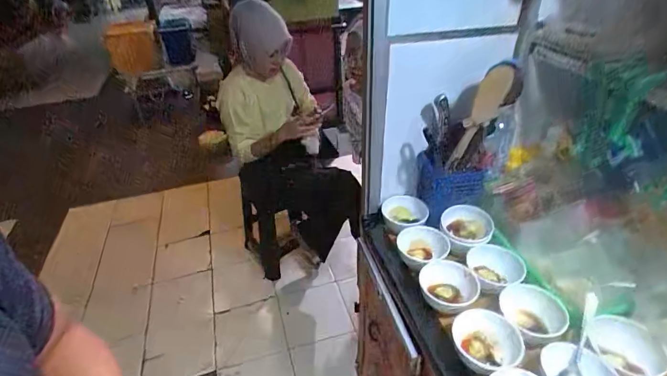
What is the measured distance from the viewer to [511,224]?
704 mm

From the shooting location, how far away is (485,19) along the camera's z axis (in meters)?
0.79

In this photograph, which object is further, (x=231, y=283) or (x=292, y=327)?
(x=231, y=283)

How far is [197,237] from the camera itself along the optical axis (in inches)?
80.18

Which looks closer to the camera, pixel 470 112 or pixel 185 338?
pixel 470 112

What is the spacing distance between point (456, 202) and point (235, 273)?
147.1 cm

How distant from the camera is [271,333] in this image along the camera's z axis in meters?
1.66

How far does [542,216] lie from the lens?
2.328 ft

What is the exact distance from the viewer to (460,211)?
0.74 m

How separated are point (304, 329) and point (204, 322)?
482 millimetres

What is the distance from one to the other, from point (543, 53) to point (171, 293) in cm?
185.6

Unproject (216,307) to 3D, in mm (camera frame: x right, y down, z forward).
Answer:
(-547, 556, 1766)

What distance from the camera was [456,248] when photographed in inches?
27.10

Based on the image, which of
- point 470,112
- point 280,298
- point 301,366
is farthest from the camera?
point 280,298

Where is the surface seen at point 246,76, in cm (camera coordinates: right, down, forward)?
(-29.0, -37.2, 126.2)

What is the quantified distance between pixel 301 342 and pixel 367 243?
3.122ft

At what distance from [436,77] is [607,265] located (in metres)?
0.52

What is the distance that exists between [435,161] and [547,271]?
282 mm

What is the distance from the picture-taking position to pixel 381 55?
2.393ft

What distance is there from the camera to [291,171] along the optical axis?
66.55 inches

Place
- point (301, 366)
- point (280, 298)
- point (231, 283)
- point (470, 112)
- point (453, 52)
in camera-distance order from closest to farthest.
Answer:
point (470, 112) → point (453, 52) → point (301, 366) → point (280, 298) → point (231, 283)

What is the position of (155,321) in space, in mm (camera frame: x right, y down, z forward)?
(-845, 636, 1803)

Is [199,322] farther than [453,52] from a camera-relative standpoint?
Yes
